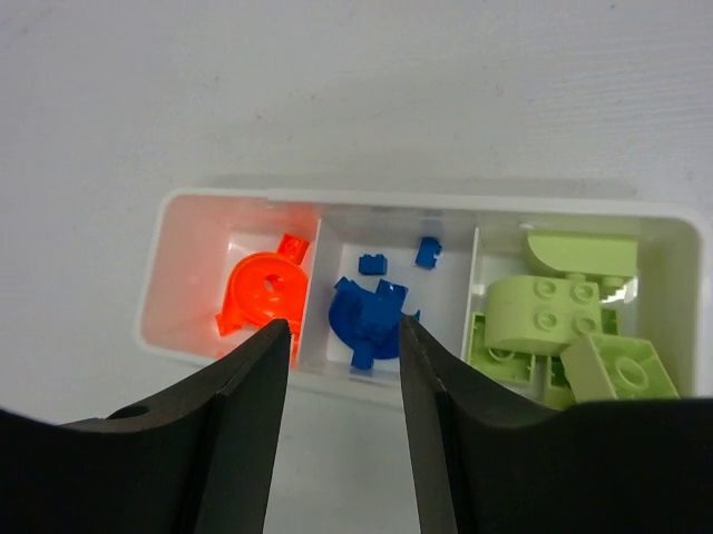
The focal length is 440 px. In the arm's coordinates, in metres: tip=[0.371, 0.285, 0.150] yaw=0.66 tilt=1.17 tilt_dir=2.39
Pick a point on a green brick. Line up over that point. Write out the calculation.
Green brick: pixel (538, 316)
Going straight down, the gripper lands at: (421, 352)
Error right in the picture ≈ 0.064 m
Error up in the picture ≈ 0.009 m
Picture right, in the arm's axes = (cos(yaw), sin(yaw)) = (cos(0.66), sin(0.66)) = (0.790, 0.613)
Picture up, in the arm's axes = (-sin(yaw), cos(yaw)) = (-0.613, 0.790)
Move = error right × picture right + error up × picture up = 0.064 × (0.790, 0.613) + 0.009 × (-0.613, 0.790) = (0.045, 0.046) m
Goal = tip + move = (0.371, 0.285) + (0.045, 0.046) = (0.416, 0.331) m
Distance to move = √(0.045² + 0.046²) = 0.064 m
Lined up already (within 0.02 m)? 0.064 ≥ 0.02, so no
